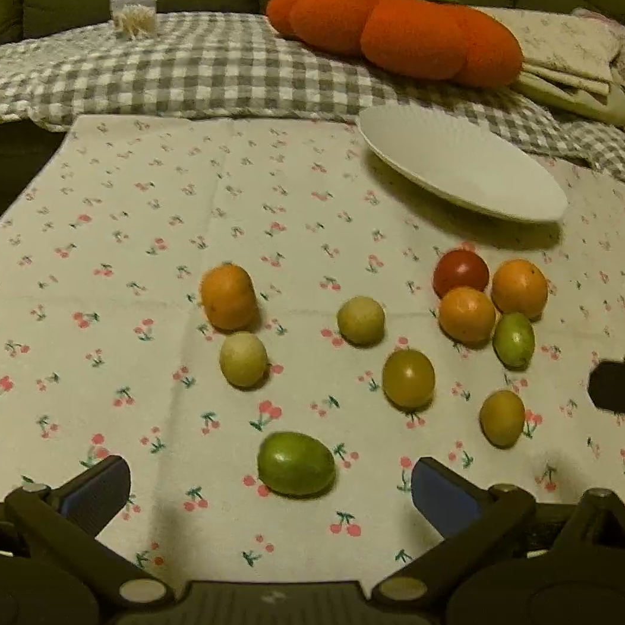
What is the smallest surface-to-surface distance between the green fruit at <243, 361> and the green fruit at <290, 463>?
41 millimeters.
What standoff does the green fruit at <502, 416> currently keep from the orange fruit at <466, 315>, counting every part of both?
45 millimeters.
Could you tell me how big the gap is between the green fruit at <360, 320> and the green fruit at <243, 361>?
46 millimeters.
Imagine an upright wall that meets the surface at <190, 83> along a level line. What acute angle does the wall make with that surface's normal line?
40 degrees.
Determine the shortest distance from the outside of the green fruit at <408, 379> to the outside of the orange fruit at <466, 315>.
39 millimeters.
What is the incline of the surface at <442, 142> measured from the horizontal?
31 degrees.
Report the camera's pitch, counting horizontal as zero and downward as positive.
45 degrees.
